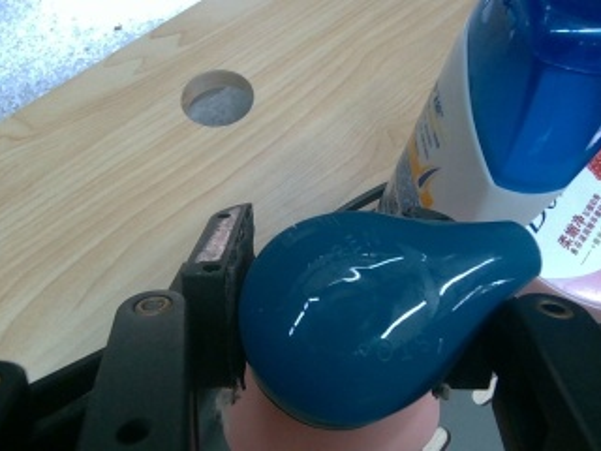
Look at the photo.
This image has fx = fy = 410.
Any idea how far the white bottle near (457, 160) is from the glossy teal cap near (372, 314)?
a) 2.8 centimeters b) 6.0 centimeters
b)
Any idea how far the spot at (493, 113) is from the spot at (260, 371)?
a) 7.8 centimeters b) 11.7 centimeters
a)
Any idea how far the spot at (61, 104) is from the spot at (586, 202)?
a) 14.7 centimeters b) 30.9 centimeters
b)
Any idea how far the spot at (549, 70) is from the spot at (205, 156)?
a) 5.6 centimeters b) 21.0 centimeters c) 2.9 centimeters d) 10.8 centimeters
b)
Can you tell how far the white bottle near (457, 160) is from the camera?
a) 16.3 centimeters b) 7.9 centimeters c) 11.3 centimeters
c)
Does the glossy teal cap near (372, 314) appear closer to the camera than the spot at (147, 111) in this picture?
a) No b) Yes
b)
